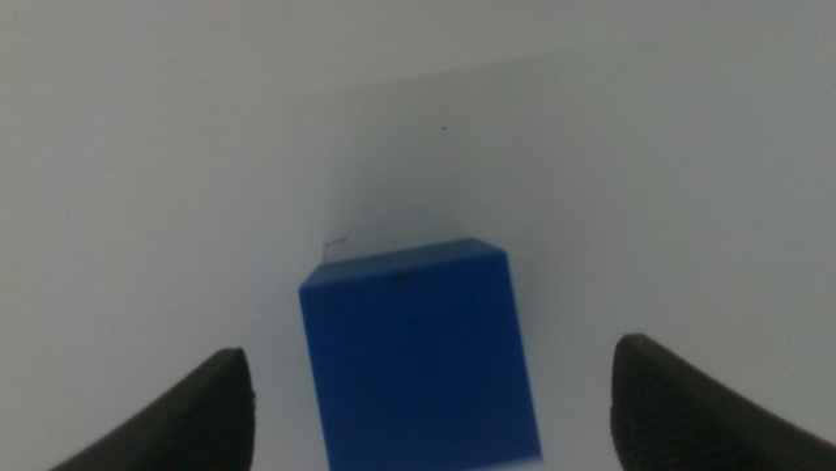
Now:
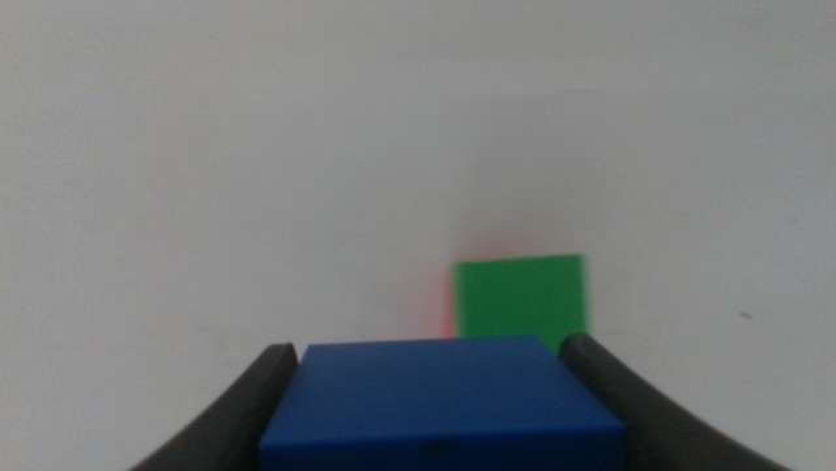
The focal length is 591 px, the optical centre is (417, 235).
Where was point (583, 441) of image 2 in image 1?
on the gripper
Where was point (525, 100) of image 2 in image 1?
out of view
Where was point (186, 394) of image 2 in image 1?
out of view
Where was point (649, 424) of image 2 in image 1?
on the gripper
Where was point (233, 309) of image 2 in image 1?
out of view
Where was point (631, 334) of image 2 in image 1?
out of view
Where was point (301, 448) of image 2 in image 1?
on the gripper
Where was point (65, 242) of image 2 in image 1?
out of view
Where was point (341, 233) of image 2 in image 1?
out of view
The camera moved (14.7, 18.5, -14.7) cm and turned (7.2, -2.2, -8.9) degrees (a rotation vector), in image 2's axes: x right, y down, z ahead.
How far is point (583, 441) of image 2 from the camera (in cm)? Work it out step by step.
In image 1: it moves with the camera, so can't triangulate
Depth ≈ 9.2 cm
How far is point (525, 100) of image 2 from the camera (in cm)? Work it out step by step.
In image 1: out of view, so can't triangulate
Depth ≈ 33.6 cm
